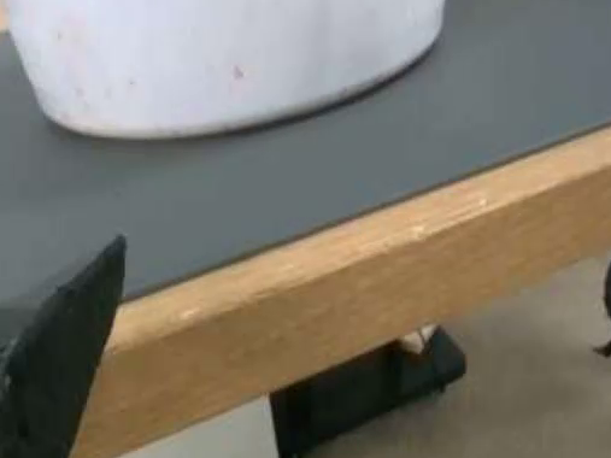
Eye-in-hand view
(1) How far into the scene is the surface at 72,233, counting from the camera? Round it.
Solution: 17 cm
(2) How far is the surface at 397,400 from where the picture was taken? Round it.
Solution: 122 cm
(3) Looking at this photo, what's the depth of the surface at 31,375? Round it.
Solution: 9 cm
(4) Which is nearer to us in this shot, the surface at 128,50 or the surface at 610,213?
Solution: the surface at 610,213
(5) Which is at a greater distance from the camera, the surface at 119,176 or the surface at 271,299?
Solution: the surface at 119,176
